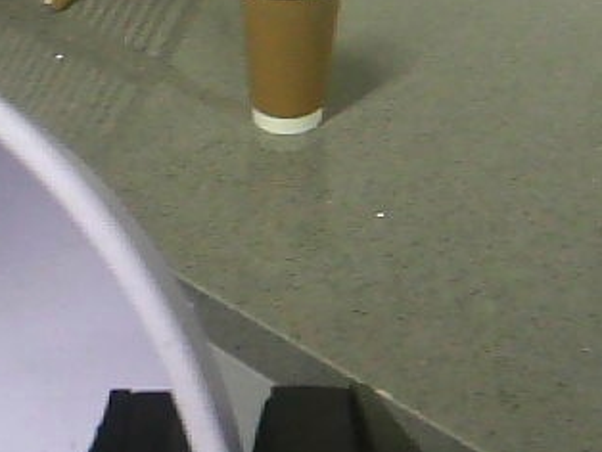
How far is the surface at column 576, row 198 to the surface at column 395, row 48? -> ~27cm.
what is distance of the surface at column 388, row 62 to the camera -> ~90cm.
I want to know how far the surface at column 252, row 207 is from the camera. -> ~72cm.
